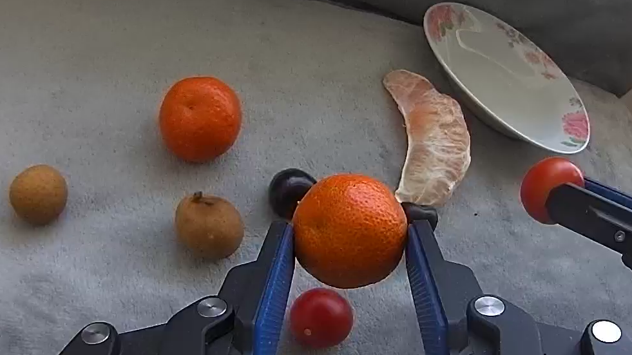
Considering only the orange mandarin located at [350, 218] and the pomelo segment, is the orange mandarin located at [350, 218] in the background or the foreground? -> the foreground
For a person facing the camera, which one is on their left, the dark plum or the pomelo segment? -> the pomelo segment
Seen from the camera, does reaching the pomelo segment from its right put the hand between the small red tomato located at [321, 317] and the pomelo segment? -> no
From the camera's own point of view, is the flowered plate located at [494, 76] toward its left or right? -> right
